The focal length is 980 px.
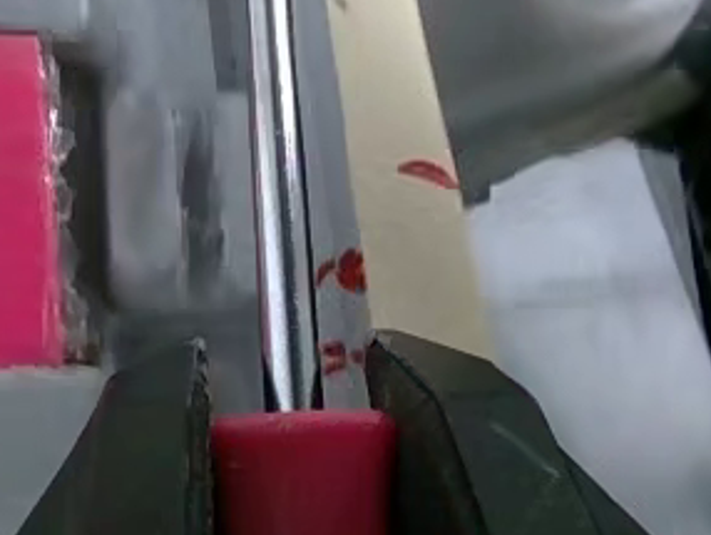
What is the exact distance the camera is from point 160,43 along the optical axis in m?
0.14

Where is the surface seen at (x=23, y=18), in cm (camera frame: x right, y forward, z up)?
(-4.5, 12.8, 3.4)

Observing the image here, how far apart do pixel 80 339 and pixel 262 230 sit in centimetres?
2.9

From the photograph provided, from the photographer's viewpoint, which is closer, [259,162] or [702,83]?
[259,162]

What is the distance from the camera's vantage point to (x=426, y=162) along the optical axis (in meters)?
0.17

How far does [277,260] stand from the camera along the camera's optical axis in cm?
10.6

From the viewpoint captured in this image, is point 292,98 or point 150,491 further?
point 292,98

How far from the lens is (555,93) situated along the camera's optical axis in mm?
298

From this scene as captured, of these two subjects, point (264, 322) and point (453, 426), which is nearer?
point (453, 426)

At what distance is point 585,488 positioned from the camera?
73mm

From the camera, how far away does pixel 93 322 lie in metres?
0.12

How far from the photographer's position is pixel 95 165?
0.13 m

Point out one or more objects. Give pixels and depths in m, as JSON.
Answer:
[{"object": "red screwdriver", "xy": [267, 46], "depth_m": 0.113}]

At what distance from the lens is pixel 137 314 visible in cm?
12.5

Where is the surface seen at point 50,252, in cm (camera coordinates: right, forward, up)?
(-3.8, 11.9, 0.2)

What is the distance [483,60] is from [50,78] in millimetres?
197

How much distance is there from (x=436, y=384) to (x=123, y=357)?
5.3 cm
